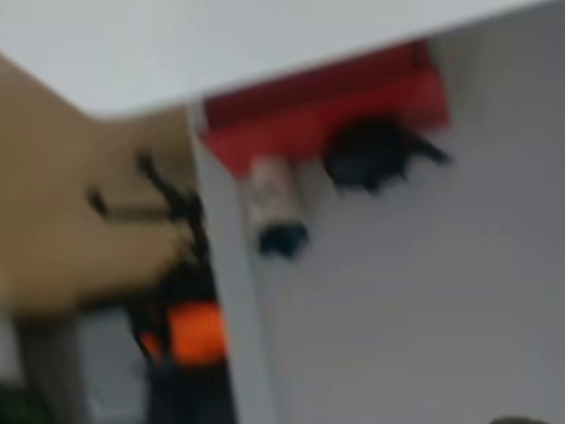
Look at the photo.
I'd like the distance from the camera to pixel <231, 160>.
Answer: 163 cm
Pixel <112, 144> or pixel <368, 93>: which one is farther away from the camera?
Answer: pixel <112, 144>
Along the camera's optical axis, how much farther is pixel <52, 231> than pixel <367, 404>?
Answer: 236 cm
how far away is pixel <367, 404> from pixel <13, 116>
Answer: 163 cm
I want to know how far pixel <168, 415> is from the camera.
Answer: 355 cm
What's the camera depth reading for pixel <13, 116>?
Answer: 281 cm
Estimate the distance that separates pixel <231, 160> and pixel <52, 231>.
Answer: 248 cm
